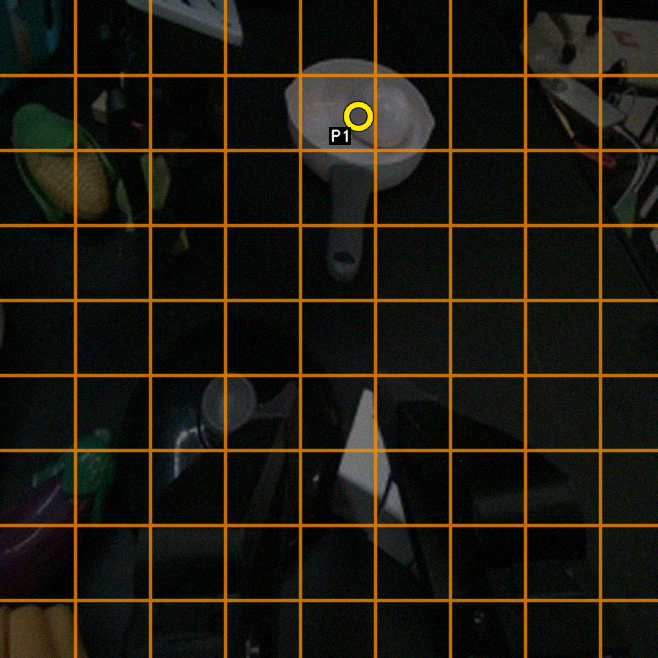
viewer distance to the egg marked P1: 32.3 centimetres
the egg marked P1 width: 5.0 centimetres
